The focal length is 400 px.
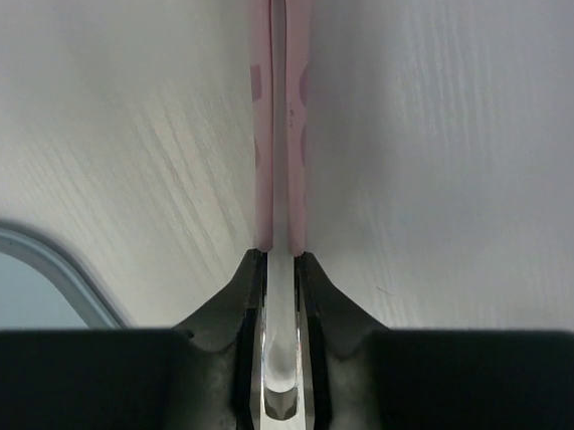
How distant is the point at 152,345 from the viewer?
36 millimetres

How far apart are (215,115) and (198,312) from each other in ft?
0.23

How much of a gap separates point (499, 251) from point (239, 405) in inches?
4.85

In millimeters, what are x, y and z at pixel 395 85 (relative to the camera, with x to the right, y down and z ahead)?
(35, -42, 126)

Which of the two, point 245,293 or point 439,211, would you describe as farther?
point 439,211

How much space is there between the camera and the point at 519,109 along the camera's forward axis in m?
0.13

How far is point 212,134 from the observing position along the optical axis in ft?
0.44

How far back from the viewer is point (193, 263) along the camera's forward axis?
0.16m

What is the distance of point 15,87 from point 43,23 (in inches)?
0.97

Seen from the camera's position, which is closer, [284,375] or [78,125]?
[78,125]

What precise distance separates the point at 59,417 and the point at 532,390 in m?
0.04

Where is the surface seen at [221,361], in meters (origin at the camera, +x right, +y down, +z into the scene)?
(-0.009, 0.020, 0.053)

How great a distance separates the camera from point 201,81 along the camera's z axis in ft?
0.42

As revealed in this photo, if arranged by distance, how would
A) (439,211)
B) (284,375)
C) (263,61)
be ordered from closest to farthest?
1. (263,61)
2. (439,211)
3. (284,375)

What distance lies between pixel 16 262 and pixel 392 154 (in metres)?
0.15

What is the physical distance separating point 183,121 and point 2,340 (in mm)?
108

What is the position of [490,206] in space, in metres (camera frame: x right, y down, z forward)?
(0.074, -0.003, 0.143)

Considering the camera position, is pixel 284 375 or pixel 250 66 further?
pixel 284 375

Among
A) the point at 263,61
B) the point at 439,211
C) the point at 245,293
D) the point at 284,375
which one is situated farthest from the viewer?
the point at 284,375

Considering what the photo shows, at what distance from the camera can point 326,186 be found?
0.14 meters

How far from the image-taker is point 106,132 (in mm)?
137

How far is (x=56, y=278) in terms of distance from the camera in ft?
0.51

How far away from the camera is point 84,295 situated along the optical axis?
0.16 m
